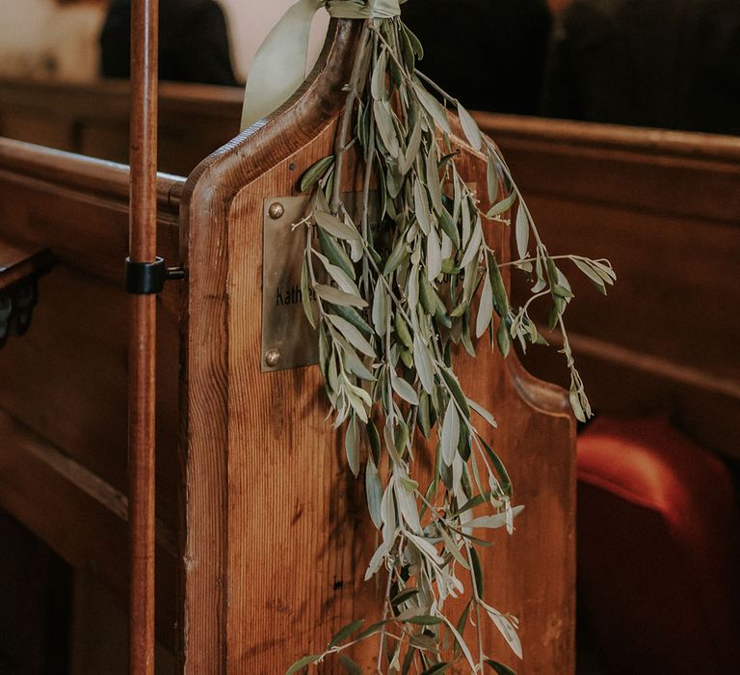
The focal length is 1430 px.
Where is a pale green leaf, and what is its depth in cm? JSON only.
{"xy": [373, 492], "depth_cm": 130.7}
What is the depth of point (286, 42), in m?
1.32
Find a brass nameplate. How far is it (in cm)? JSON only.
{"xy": [287, 280], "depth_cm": 130.5}
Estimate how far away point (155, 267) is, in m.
1.19
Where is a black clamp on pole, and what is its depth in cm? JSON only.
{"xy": [150, 276], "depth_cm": 118.6}
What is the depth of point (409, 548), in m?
1.33
